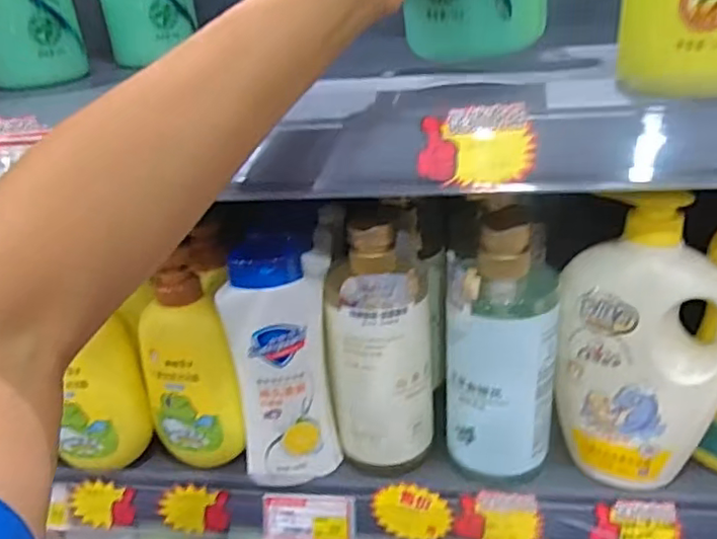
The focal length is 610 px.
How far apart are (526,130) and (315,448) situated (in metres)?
0.304

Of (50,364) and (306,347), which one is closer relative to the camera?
(50,364)

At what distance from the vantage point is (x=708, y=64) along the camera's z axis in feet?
1.057

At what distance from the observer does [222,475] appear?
0.524m

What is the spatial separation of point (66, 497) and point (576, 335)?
449mm

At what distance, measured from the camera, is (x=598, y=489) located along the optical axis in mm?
477

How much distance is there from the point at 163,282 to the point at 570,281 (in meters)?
0.308

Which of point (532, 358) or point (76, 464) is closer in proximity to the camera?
point (532, 358)

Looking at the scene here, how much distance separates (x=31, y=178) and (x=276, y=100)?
11.1 cm

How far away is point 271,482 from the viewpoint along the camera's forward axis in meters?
0.503

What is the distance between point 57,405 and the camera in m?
0.235

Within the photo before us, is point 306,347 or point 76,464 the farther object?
point 76,464

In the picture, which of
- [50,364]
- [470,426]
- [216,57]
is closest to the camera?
[50,364]

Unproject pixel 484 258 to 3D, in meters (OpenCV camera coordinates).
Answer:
(0.091, -0.008, 0.443)

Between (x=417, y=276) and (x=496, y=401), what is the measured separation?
0.361ft

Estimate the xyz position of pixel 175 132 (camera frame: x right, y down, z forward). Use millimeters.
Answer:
(-75, -56, 250)

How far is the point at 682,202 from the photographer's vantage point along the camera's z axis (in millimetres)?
409

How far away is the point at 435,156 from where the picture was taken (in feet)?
1.140

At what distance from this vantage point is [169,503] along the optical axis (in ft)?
1.697

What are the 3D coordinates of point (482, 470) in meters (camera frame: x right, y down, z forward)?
(0.097, 0.157, 0.479)

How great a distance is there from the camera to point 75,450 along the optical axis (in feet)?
1.699

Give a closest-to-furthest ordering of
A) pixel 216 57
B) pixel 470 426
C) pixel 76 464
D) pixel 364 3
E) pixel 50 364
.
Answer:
pixel 50 364 → pixel 216 57 → pixel 364 3 → pixel 470 426 → pixel 76 464

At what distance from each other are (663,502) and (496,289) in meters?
0.205
